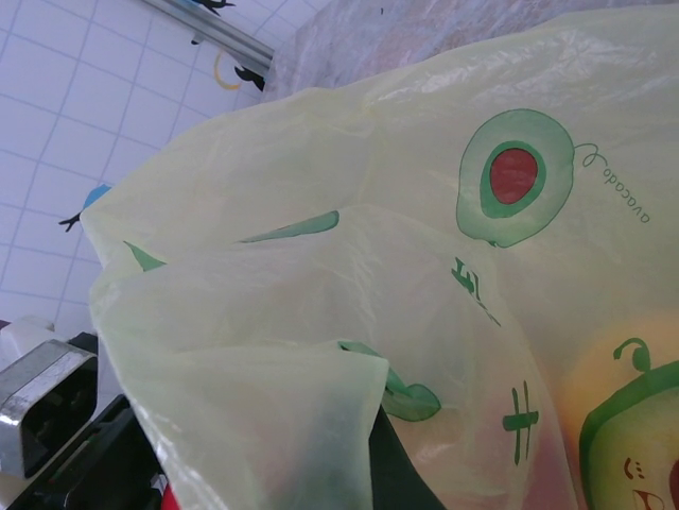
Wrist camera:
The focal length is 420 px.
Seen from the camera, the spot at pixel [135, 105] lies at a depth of 705 mm.
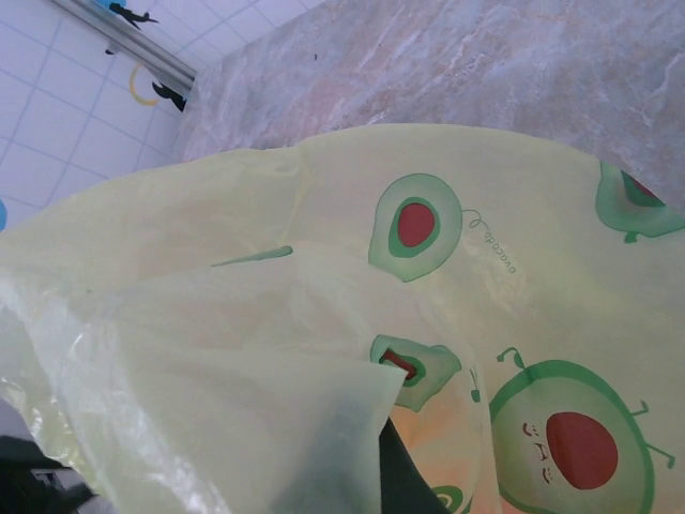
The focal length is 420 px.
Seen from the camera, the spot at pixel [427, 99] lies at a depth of 355 mm.
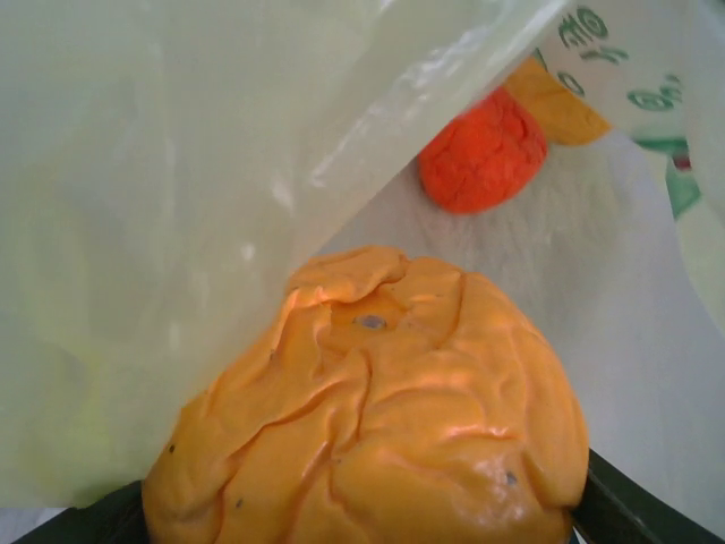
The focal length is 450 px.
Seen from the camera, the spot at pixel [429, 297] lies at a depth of 84 mm.
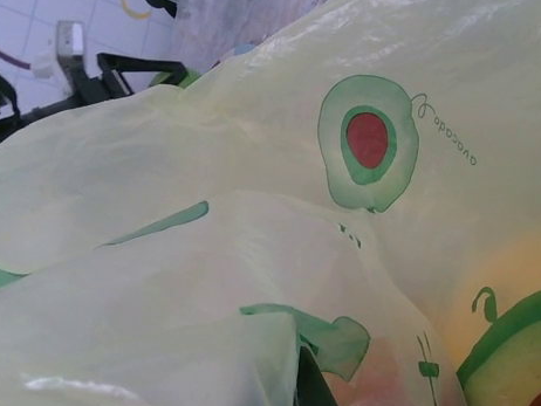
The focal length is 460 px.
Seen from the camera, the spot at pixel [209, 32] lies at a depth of 596 mm.
